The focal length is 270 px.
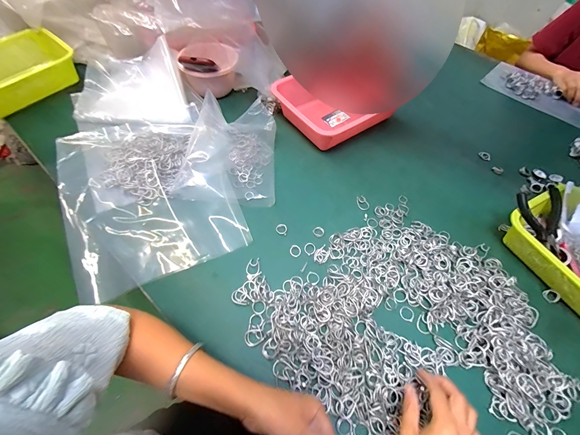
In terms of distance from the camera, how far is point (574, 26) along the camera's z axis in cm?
84.6

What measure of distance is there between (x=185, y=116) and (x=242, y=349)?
53.3 cm

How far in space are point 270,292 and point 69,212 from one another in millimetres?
407

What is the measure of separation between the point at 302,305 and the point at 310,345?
2.31 inches

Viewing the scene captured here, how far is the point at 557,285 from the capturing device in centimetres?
46.4

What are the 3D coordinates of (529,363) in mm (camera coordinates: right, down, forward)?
(347, 211, 387)

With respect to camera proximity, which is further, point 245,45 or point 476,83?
point 476,83

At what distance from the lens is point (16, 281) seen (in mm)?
1435

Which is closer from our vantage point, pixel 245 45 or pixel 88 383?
pixel 88 383

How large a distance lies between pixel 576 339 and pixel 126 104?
100.4 centimetres

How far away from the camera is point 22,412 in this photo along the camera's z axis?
0.575 ft

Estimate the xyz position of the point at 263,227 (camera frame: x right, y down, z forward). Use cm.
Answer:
(-5.1, 1.9, 51.1)

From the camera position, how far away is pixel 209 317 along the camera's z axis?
0.422 meters

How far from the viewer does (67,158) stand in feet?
1.772

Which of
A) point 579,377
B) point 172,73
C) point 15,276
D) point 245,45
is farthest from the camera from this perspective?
point 15,276

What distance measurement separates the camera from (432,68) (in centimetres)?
63.1

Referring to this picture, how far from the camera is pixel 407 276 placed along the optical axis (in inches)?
18.39

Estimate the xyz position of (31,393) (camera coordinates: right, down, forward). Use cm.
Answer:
(-17.9, 12.1, 18.5)

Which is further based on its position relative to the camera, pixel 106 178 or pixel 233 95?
pixel 233 95

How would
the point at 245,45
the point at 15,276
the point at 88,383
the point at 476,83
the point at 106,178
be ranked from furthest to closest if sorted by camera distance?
the point at 15,276 → the point at 476,83 → the point at 245,45 → the point at 106,178 → the point at 88,383

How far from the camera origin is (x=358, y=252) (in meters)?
0.490

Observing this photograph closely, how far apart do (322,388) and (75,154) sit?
63.4 cm

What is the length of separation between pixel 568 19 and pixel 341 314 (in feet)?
3.944
